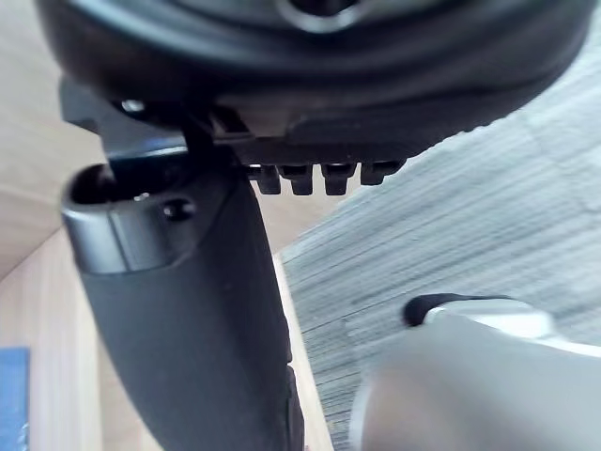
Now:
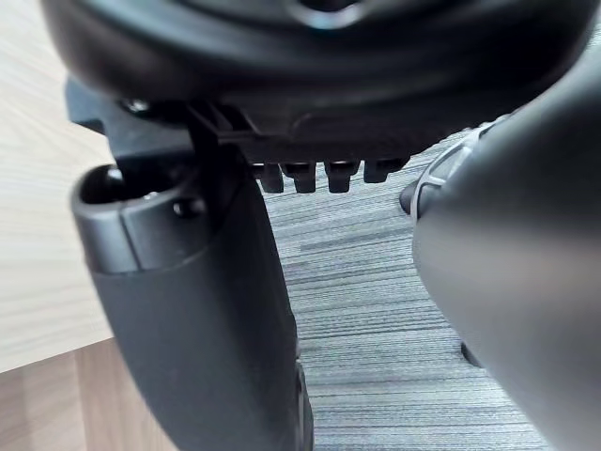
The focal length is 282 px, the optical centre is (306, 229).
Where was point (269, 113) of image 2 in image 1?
on the gripper
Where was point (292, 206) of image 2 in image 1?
[385, 321]
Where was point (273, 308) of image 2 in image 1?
on the gripper
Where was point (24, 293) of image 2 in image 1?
out of view
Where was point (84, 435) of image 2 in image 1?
out of view
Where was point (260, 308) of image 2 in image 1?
on the gripper
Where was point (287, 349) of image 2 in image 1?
on the gripper
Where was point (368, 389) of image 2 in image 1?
out of view
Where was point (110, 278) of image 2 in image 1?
on the gripper
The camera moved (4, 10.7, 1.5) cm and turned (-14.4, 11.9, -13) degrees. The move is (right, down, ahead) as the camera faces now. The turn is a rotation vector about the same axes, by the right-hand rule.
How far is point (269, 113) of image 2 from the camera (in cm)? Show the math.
Same point in image 1: it moves with the camera, so can't triangulate
Depth by eye: about 5.4 cm
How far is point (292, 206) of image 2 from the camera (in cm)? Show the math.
Same point in image 1: (385, 321)
Lens distortion: small
With the camera's turn undone = (385, 321) rotated by (14.4, -11.9, 13) degrees = (309, 254)
Shift in y = 254 - 206 = 48 px
Pixels from centre = 254 - 229 = 25 px
Depth = (focal length * move down - pixels from centre * move ahead) / shift = (282 * 10.7 - 25 * 1.5) / 48 = (3017.4 - 37.5) / 48 = 2979.9 / 48 = 62.1 cm
